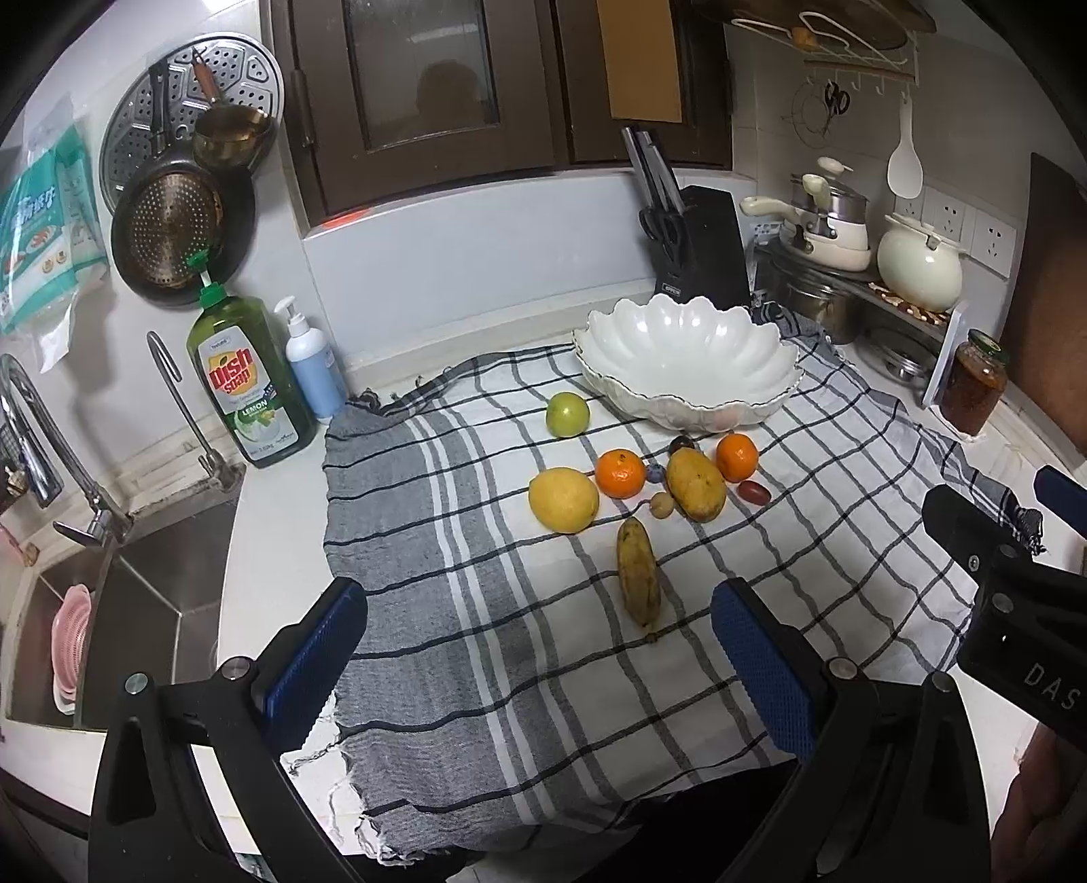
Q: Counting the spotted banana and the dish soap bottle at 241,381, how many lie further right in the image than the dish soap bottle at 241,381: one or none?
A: One
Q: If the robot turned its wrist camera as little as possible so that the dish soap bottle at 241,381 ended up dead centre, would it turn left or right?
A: Left
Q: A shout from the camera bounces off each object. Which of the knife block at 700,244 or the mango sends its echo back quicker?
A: The mango
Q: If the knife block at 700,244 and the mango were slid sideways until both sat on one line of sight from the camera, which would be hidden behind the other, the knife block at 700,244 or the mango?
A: The knife block
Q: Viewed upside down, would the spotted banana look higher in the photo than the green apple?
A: Yes
